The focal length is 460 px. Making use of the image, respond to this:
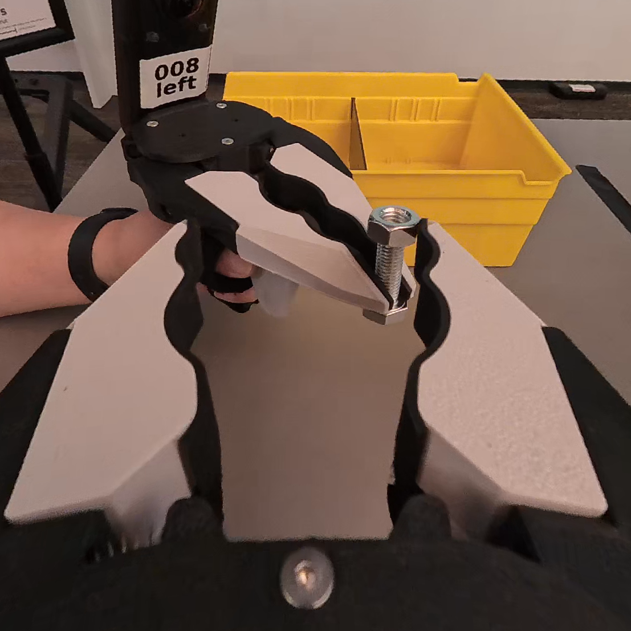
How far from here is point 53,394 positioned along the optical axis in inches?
3.06

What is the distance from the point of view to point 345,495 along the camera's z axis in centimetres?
27.4

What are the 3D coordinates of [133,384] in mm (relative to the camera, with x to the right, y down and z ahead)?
(-31, 11, 79)

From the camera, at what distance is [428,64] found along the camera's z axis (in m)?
2.55

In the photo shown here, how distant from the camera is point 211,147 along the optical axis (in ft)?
0.68

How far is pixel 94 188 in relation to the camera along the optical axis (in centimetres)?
48.6

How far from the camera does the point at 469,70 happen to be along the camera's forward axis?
8.434ft

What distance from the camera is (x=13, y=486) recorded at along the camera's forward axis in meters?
0.07

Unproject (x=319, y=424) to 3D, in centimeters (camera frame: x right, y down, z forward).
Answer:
(0.2, 6.5, 30.3)

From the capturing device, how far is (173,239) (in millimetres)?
114

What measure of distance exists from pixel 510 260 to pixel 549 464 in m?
0.36

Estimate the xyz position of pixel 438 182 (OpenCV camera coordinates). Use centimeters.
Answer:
(9.0, -10.1, 32.8)

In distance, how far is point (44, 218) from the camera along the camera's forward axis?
329mm
